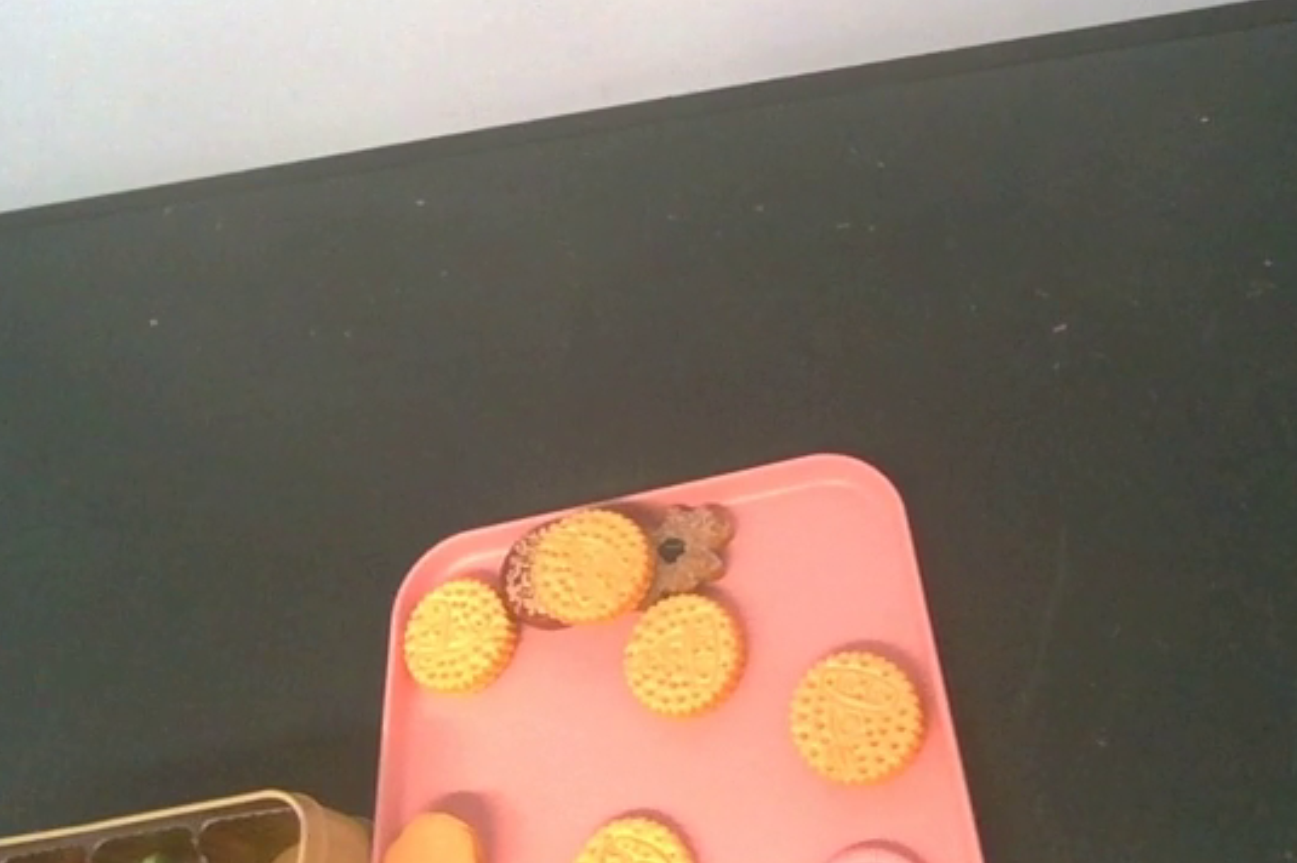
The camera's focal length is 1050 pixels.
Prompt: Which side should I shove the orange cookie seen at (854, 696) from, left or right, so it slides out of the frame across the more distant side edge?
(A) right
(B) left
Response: (A)

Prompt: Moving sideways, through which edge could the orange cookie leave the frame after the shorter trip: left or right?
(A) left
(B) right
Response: (B)

